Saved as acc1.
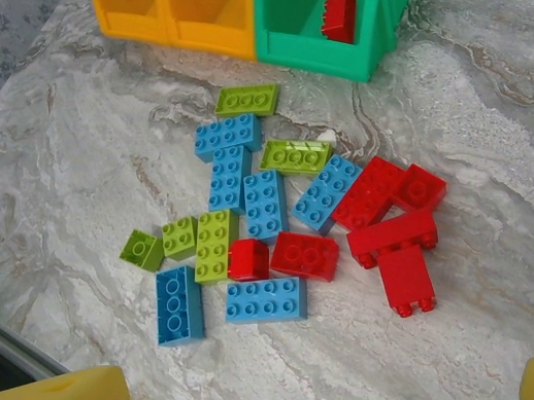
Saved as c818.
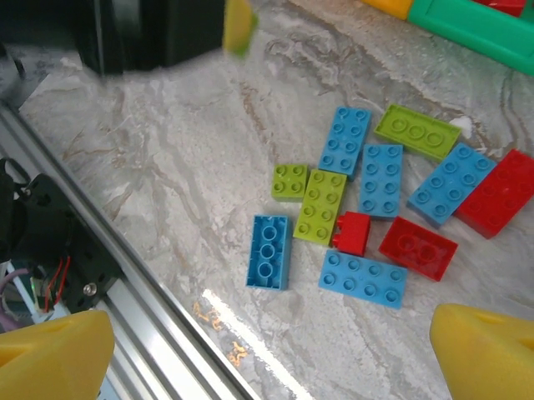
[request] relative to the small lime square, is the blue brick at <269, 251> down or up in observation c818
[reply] down
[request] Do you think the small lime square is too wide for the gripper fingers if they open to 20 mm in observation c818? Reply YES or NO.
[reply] YES
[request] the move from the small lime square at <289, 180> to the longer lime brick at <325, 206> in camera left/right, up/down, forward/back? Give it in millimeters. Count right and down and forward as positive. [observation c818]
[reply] 29, 23, -18
